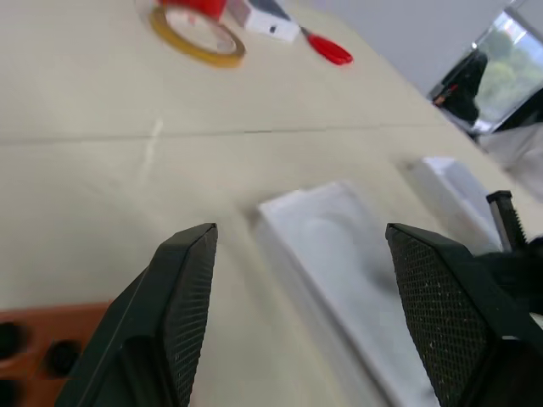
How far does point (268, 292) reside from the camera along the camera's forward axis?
0.198m

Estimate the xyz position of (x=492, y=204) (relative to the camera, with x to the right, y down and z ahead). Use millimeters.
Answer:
(155, 0, 232)

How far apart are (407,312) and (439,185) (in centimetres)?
34.7

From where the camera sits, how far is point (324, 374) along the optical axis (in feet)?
0.592

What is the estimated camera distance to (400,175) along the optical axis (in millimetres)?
394

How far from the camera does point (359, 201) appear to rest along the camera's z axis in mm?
300

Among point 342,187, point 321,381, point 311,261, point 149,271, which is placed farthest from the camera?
point 342,187

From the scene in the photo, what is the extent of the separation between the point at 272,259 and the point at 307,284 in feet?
0.090

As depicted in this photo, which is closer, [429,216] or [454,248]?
[454,248]

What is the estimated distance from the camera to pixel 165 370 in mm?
61

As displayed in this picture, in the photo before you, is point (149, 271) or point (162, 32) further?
point (162, 32)

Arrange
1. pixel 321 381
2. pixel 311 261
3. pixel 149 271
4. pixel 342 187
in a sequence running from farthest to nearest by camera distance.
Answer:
pixel 342 187
pixel 311 261
pixel 321 381
pixel 149 271

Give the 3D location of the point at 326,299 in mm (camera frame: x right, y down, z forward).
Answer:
(34, 59, 208)

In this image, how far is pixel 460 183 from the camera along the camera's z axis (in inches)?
17.22

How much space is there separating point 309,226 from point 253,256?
0.058m

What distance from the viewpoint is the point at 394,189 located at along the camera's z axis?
0.362m

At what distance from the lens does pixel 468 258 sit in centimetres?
7.3

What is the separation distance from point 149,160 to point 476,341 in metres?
0.205

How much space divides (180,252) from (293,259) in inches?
5.89

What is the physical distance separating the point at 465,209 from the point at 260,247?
11.07 inches

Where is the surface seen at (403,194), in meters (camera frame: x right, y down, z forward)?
(0.144, -0.011, 0.366)

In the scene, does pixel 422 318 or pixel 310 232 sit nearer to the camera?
pixel 422 318

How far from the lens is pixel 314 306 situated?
206 millimetres
